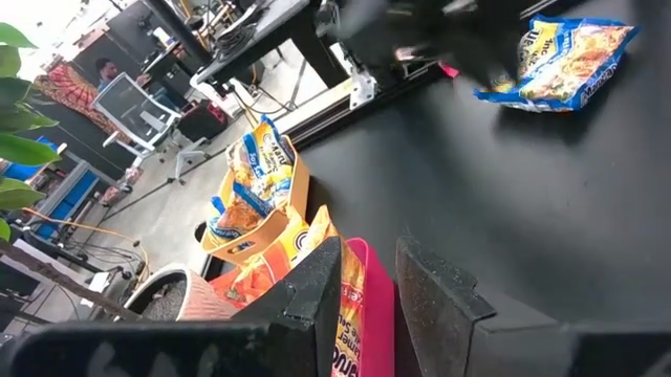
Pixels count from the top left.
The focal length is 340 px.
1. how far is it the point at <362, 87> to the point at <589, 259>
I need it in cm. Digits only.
47.1
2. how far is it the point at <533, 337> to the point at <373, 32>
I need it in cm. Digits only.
20.7
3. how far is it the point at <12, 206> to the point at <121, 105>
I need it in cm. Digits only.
371.5
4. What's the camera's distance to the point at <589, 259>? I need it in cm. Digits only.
26.4
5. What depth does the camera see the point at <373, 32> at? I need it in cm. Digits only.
21.2
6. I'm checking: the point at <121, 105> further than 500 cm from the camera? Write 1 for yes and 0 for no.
0
